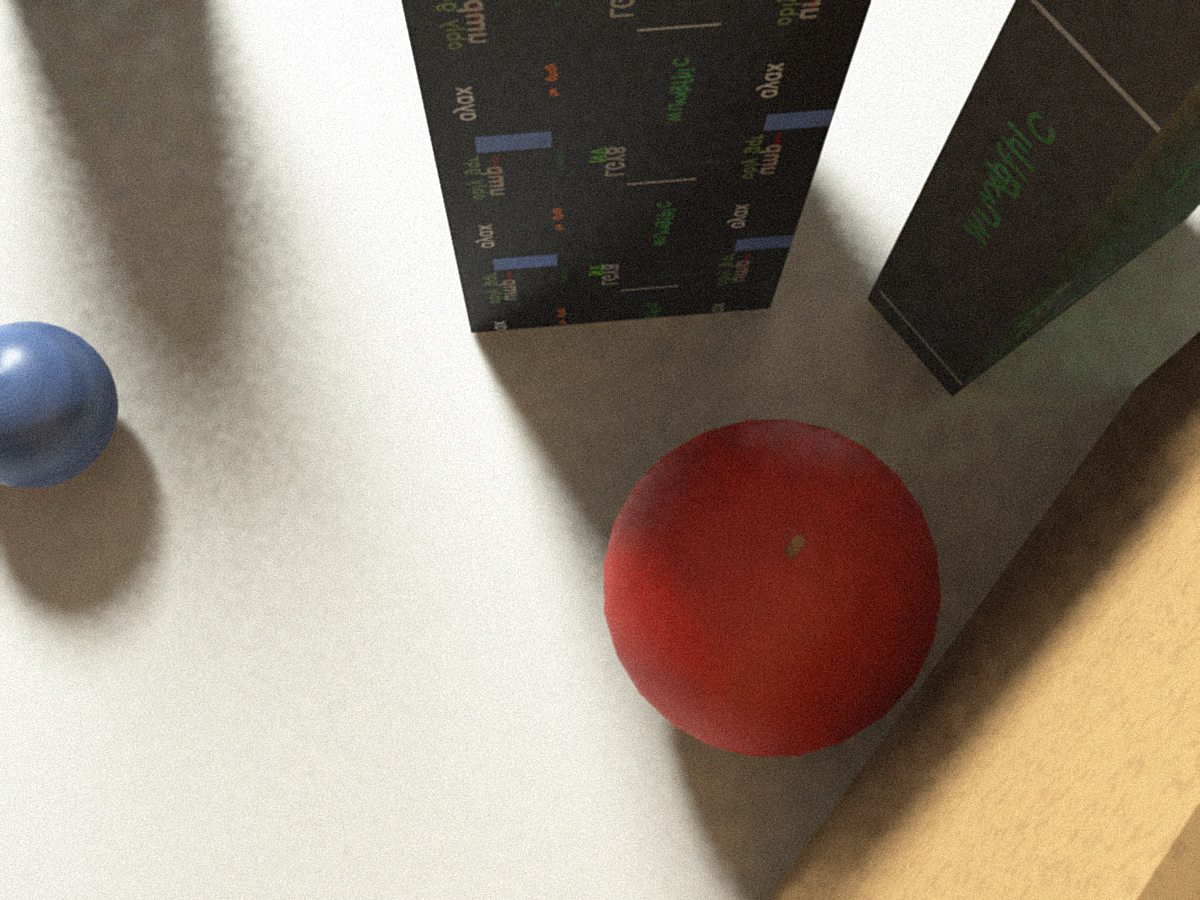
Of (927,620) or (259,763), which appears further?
(259,763)

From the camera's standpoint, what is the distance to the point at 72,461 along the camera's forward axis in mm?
331

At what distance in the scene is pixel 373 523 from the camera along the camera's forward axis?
1.151ft

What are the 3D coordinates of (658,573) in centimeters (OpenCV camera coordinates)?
(1.2, 2.5, 28.8)

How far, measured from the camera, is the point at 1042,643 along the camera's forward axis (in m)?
0.23

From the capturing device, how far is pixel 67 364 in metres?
0.33

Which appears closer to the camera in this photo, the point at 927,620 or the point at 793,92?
the point at 793,92

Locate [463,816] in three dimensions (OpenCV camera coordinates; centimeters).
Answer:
(-3.2, 8.6, 33.1)

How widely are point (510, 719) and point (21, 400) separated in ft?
0.44

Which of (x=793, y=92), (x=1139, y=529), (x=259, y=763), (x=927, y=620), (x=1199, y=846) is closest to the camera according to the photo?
(x=1199, y=846)

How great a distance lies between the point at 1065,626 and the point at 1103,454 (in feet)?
0.38

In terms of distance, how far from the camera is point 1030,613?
267 mm

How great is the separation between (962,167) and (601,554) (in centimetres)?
12.6

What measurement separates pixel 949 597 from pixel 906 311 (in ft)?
0.23

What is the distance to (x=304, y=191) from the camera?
0.38 meters

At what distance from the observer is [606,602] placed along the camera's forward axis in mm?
305

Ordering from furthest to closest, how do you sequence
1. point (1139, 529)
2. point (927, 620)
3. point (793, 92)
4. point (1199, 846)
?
point (927, 620) → point (793, 92) → point (1139, 529) → point (1199, 846)

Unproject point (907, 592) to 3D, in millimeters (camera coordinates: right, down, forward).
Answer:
(62, 29, 286)

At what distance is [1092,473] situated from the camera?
32.4 centimetres

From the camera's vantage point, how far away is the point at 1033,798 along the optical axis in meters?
0.17

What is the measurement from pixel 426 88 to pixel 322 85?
0.15m

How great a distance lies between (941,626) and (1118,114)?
147mm

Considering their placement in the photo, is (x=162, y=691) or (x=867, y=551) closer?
(x=867, y=551)
